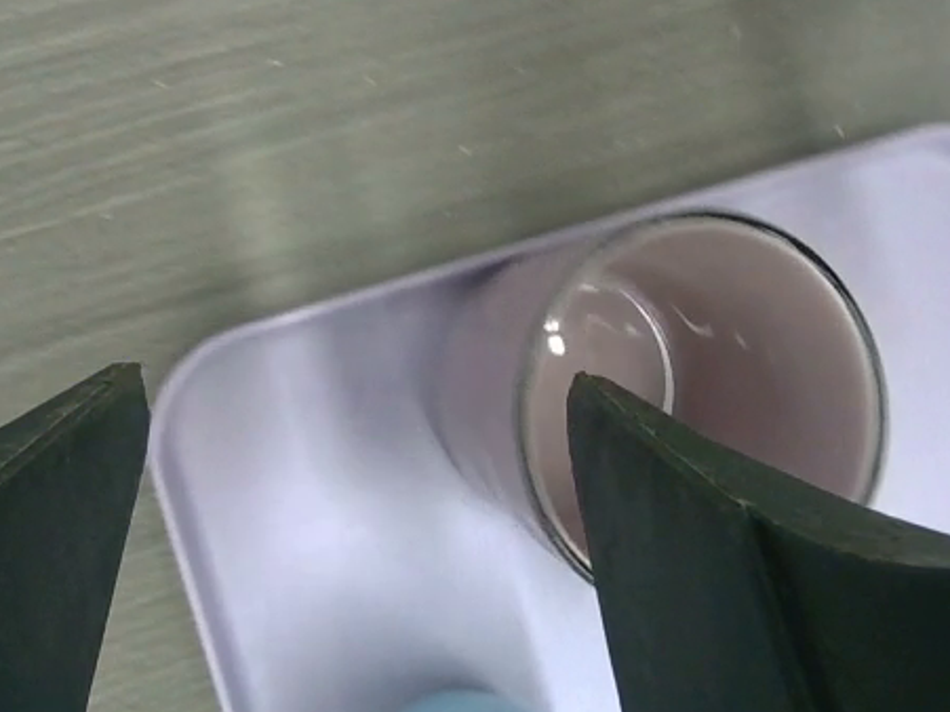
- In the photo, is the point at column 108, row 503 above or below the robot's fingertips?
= below
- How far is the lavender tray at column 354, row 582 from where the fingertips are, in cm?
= 12.2
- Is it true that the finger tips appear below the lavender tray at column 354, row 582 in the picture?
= no
